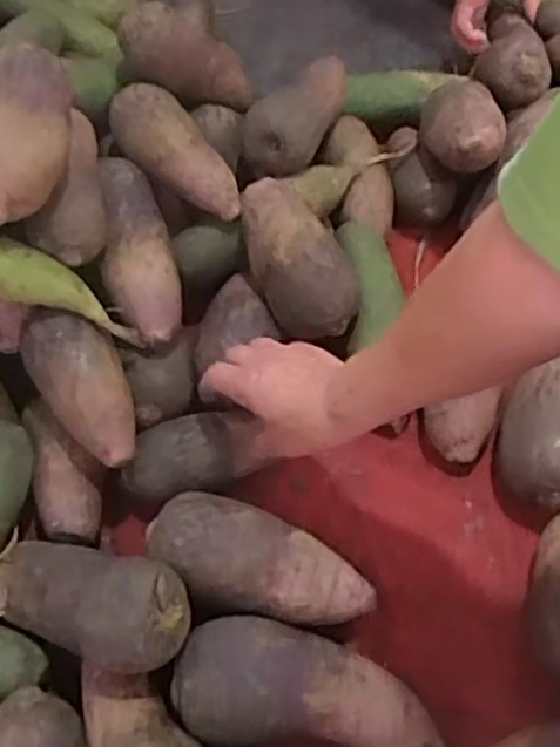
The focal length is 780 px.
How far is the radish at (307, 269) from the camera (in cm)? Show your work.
Edge pixels: (254, 183), (336, 337)
Actual size ≈ 14.8 cm
Apparent size = √((336 − 254)² + (337 − 183)²) = 174 px
Distance from the camera = focal length × actual size ÷ apparent size = 780 × 14.8 ÷ 174 = 66.3 cm
